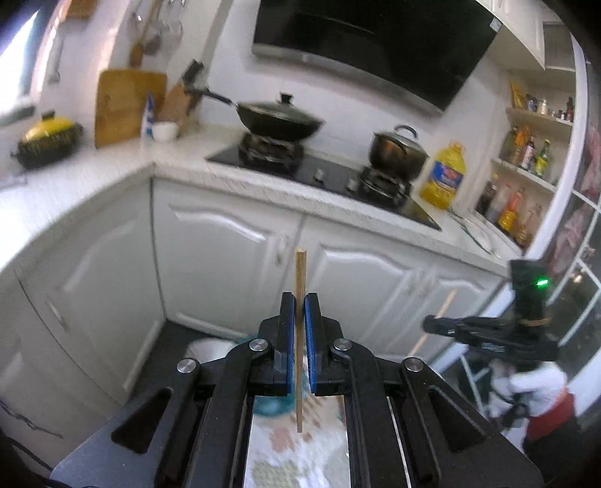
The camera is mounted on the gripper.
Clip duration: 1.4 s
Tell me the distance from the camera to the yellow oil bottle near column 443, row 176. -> 89.3 cm
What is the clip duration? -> 1.4 s
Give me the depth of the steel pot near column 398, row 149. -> 67.2 cm
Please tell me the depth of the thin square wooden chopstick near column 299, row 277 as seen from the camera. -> 13.0 cm
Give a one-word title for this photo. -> Kitchen
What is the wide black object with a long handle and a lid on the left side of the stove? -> A lidded frying pan or wok
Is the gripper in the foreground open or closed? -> Closed on a thin stick
